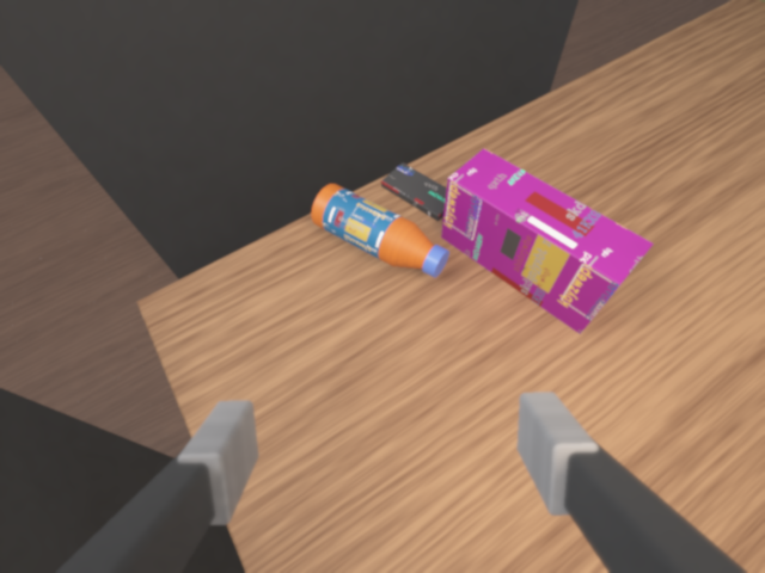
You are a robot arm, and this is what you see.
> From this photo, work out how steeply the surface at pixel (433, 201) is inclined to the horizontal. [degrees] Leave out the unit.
0
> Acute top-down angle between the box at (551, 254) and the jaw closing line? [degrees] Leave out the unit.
46
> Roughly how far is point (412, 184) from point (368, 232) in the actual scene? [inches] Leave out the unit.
4
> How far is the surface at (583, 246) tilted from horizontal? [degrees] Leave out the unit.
0
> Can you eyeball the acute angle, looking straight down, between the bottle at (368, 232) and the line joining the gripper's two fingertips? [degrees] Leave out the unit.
36
